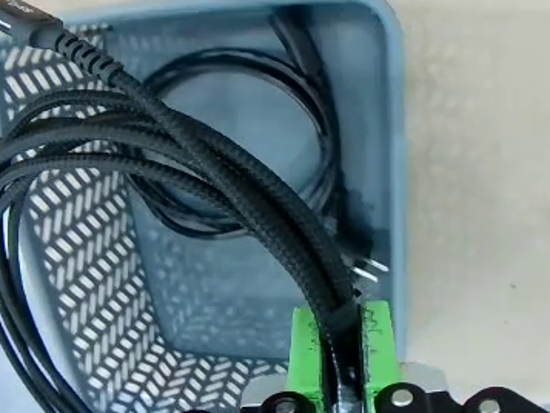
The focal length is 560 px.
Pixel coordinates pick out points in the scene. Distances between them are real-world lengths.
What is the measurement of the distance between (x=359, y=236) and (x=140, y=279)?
0.181 meters

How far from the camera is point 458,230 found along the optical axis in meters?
0.384

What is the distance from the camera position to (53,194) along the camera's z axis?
0.333 metres

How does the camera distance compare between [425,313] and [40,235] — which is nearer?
[40,235]

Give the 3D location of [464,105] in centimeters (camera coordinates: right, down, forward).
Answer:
(12.4, -6.6, 34.6)

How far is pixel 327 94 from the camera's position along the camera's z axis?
1.173 ft

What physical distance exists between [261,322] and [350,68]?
21.5 cm

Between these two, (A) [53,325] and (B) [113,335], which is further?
(B) [113,335]

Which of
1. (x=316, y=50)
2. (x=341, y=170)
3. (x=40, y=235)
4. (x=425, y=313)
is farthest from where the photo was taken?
(x=425, y=313)

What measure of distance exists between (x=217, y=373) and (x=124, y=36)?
27.4cm

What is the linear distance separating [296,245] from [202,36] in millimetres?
264

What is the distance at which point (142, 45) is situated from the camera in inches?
14.75

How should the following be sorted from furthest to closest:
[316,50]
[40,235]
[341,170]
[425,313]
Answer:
[425,313] > [341,170] > [316,50] > [40,235]

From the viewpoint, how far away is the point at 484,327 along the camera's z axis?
0.412 m

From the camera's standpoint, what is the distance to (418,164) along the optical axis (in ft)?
1.213

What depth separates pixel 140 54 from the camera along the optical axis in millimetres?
378

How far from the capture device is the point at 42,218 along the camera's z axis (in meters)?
0.325

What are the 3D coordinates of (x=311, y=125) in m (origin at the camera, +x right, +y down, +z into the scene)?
(0.025, -0.054, 0.372)

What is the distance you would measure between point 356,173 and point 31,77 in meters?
0.221

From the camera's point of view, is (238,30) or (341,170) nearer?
(238,30)

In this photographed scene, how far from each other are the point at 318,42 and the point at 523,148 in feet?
0.511

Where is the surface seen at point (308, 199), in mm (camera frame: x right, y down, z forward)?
(23, -5, 384)

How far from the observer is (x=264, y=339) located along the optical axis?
0.453m
